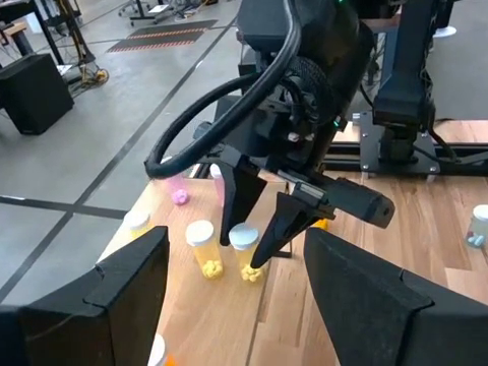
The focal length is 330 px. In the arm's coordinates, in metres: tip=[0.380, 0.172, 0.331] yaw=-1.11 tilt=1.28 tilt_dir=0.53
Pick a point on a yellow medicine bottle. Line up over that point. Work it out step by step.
Yellow medicine bottle: at (201, 239)
Spot straight below the gripper: below the image
Gap right in the image ~ -0.050 m
Gap up in the image ~ 0.132 m
Image right, in the arm's axes = (cos(yaw), sin(yaw)) = (cos(-1.11), sin(-1.11)) = (0.445, -0.896)
Image up, in the arm's axes = (-sin(yaw), cos(yaw)) = (0.896, 0.445)
Move = gap right * image right + gap up * image up = -0.050 * (0.445, -0.896) + 0.132 * (0.896, 0.445) = (0.096, 0.104) m
Target = tip + move = (0.380, 0.172) + (0.096, 0.104) = (0.476, 0.276) m
Length of the move = sqrt(0.096**2 + 0.104**2) = 0.142 m
Lined up to begin with (within 0.02 m)? 0.142 >= 0.02, so no
